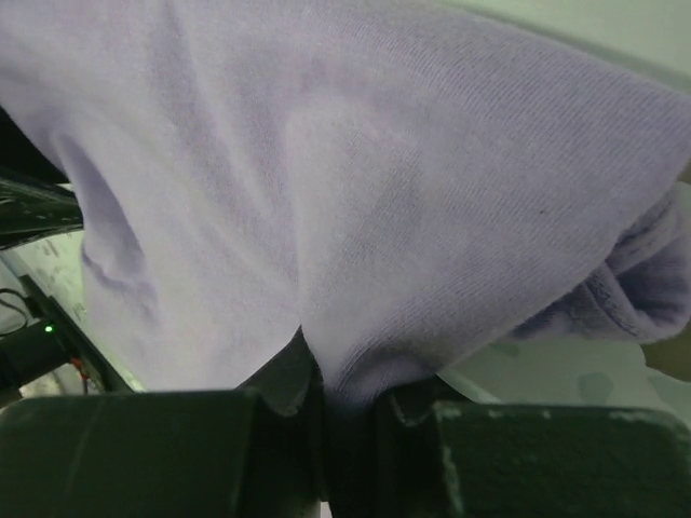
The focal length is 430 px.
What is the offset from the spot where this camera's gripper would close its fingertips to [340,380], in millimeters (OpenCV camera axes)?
(-1, 6, -63)

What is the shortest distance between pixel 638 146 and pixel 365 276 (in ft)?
0.178

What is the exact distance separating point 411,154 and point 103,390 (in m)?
0.566

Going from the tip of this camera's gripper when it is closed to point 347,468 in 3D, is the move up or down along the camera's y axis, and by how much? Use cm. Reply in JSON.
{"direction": "down", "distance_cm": 2.4}

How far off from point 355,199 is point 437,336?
3.4 centimetres

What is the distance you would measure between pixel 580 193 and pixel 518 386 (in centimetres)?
7.2

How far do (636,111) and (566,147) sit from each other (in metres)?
0.011

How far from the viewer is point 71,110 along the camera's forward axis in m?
0.168

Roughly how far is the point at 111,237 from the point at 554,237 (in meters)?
0.206

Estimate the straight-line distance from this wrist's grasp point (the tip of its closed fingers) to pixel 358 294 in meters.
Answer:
0.057

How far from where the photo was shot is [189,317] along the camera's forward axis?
19.0 cm

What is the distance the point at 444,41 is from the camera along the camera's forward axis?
7.9 centimetres

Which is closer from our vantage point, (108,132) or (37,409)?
(37,409)

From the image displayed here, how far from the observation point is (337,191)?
95mm

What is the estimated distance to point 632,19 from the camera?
0.073 m

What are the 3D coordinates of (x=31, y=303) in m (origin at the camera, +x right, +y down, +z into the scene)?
(-0.424, 0.050, 0.552)

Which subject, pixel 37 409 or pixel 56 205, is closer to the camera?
pixel 37 409

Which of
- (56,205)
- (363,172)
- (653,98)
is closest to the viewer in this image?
(653,98)

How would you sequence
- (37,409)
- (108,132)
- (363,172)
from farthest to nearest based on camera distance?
1. (108,132)
2. (363,172)
3. (37,409)

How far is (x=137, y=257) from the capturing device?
0.692ft

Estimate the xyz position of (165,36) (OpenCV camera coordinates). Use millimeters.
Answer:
(-53, -65, 119)

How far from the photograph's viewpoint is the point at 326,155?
96 mm

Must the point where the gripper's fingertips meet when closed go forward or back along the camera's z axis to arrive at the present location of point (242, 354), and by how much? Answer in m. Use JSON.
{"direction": "forward", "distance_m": 0.023}

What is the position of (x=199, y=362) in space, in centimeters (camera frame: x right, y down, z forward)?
(-7.2, 4.5, 19.6)

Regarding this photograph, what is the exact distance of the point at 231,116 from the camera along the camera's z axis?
4.75 inches

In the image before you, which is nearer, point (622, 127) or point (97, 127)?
point (622, 127)

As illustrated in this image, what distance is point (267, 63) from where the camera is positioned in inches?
4.13
